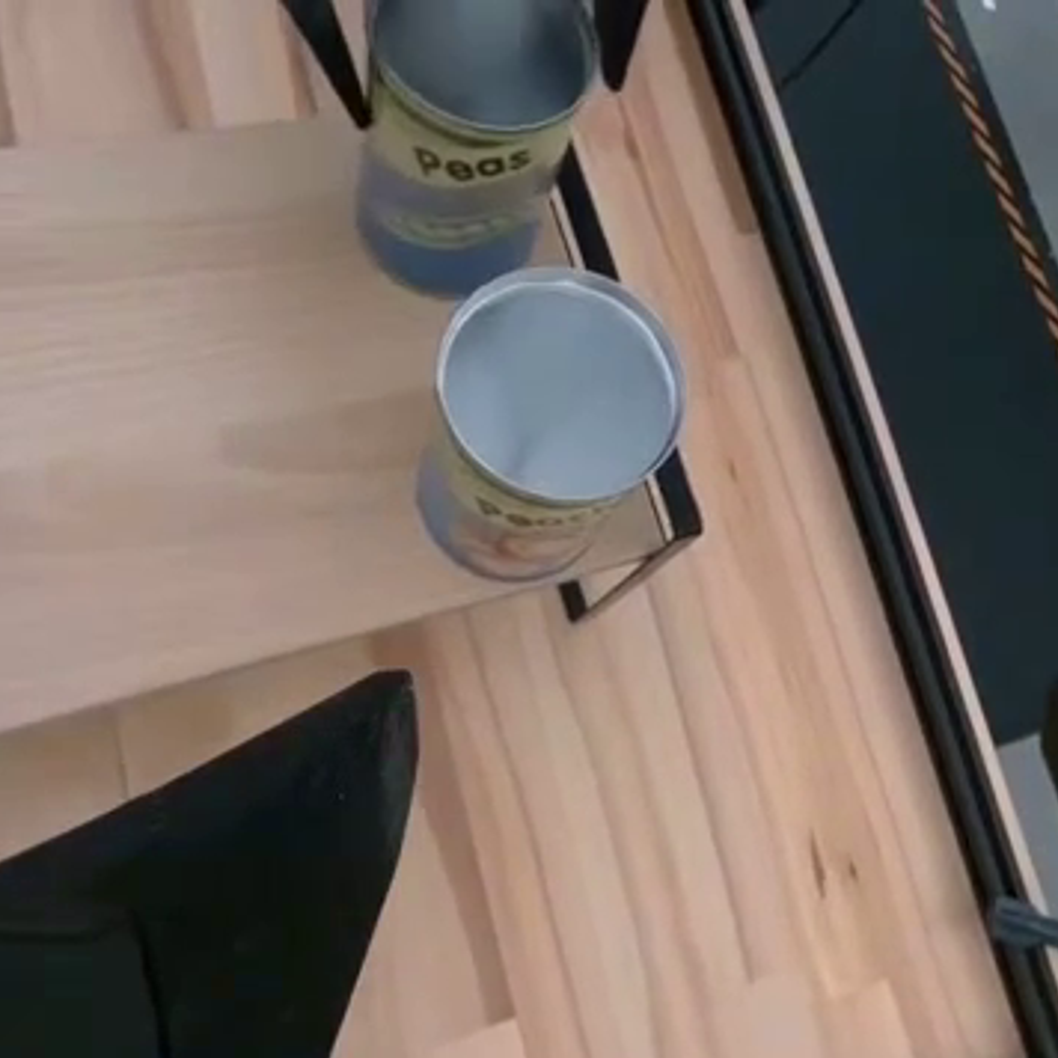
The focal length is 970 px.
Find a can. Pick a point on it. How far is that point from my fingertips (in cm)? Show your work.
Where the fingertips would meet: at (753, 706), depth ≈ 10.9 cm
Can: at (560, 370), depth ≈ 26.0 cm
Ahead = object depth − fingertip depth = 26.0 − 10.9 = 15.1 cm
Right of the fingertips ≈ -3.7 cm
Down from the fingertips ≈ -6.5 cm
Distance = √(ahead² + right² + down²) = √(15.1² + (-3.7)² + (-6.5)²) = 16.9 cm
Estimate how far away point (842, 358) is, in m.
0.56
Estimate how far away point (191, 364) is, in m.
0.33
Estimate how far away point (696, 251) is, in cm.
57.5
